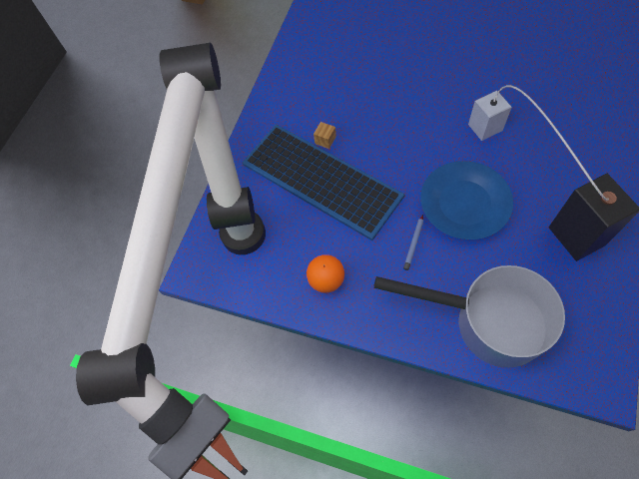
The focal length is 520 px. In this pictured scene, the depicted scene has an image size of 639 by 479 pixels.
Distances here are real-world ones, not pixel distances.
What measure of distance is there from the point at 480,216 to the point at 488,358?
31.2cm

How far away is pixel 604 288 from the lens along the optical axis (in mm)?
1032

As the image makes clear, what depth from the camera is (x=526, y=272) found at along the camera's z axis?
970 millimetres

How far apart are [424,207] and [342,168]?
0.204 metres

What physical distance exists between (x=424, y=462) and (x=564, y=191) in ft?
2.917

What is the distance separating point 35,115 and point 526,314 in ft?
6.997

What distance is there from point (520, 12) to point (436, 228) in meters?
0.687

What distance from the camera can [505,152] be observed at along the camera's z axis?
1.186 metres

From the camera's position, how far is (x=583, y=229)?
0.988m

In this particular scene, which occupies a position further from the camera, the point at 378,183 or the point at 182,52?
the point at 378,183

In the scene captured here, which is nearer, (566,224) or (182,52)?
(182,52)

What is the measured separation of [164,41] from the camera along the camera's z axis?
93.27 inches

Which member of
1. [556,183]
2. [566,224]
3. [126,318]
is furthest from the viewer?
[556,183]

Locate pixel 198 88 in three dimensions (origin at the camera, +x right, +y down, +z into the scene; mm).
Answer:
(-191, -238, 826)

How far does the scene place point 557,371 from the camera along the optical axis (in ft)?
3.188

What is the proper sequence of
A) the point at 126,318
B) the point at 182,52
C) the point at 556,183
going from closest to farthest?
the point at 126,318
the point at 182,52
the point at 556,183

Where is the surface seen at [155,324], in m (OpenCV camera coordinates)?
(-0.560, 0.291, 1.788)

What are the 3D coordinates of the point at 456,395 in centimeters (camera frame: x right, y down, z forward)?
(42.2, 48.0, 161.3)

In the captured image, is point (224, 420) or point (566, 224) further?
point (566, 224)

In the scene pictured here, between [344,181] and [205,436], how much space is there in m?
0.630

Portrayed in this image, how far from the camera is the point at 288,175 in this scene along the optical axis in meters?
1.184

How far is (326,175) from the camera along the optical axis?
46.30 inches

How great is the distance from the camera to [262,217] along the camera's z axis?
116.2 centimetres
